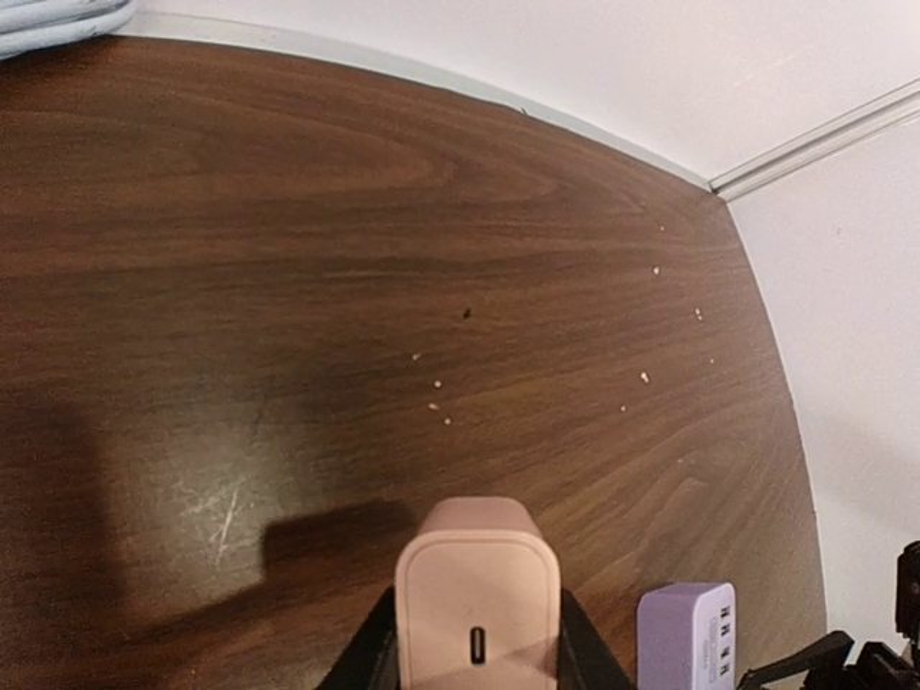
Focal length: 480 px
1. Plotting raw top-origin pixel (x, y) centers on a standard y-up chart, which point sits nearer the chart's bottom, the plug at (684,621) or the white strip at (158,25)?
the white strip
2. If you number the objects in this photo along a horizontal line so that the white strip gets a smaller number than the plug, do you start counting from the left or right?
left
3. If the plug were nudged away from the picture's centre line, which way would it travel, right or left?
right
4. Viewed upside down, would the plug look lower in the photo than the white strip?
no
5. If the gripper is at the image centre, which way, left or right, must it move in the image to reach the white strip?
left
